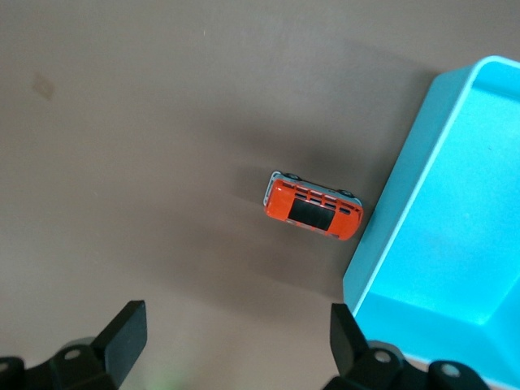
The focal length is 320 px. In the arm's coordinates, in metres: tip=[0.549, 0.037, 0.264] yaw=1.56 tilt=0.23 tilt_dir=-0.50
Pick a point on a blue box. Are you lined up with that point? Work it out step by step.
Blue box: pixel (432, 279)
Spot straight below the gripper: (270, 192)
Error right in the image ~ 0.223 m
Error up in the image ~ -0.141 m
Image right, in the arm's axes = (cos(yaw), sin(yaw)) = (cos(1.56), sin(1.56)) = (0.011, 1.000)
Image up, in the arm's axes = (-sin(yaw), cos(yaw)) = (-1.000, 0.011)
Move = error right * image right + error up * image up = 0.223 * (0.011, 1.000) + (-0.141) * (-1.000, 0.011) = (0.143, 0.221) m
Goal = tip + move = (0.549, 0.037) + (0.143, 0.221) = (0.692, 0.258) m
Length of the move = sqrt(0.143**2 + 0.221**2) = 0.263 m
Lined up (within 0.02 m)? 0.263 >= 0.02, so no
